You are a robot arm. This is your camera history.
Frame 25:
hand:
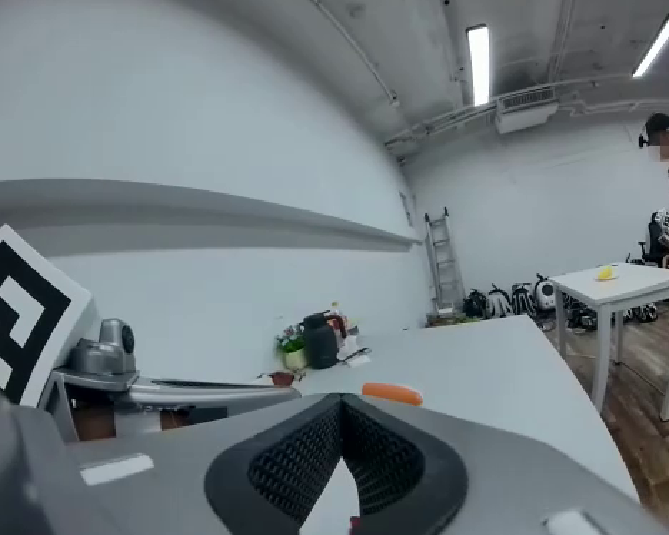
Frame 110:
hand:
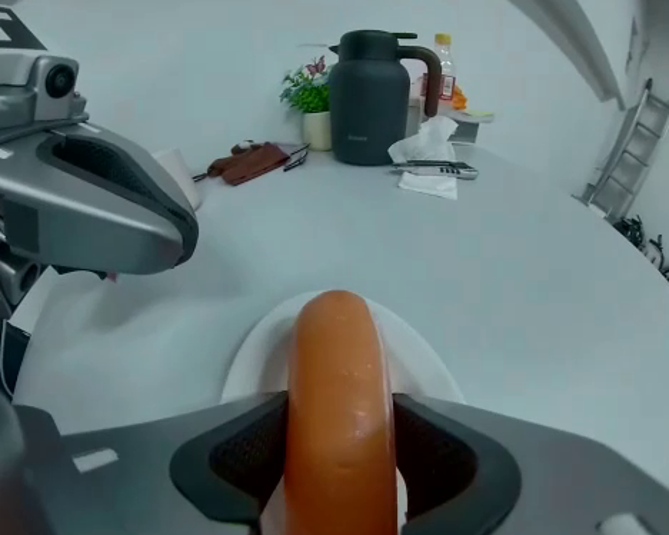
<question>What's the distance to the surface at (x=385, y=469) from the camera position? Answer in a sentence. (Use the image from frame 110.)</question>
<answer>Its depth is about 2.5 inches.</answer>
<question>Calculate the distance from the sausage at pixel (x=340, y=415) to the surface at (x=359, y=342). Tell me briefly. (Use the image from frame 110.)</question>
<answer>Around 1.3 inches, point to point.</answer>
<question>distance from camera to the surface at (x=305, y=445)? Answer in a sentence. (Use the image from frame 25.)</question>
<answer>Its depth is about 2.7 inches.</answer>
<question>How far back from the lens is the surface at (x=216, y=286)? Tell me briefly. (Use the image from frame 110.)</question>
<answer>Around 7.0 inches.</answer>
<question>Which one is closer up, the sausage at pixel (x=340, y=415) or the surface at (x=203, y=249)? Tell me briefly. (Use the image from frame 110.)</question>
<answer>Looks like the sausage at pixel (x=340, y=415).</answer>
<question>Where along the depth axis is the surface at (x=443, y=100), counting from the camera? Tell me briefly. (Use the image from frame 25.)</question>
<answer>Close to 96.6 inches.</answer>
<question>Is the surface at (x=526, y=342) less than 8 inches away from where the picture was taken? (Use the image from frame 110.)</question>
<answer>yes</answer>
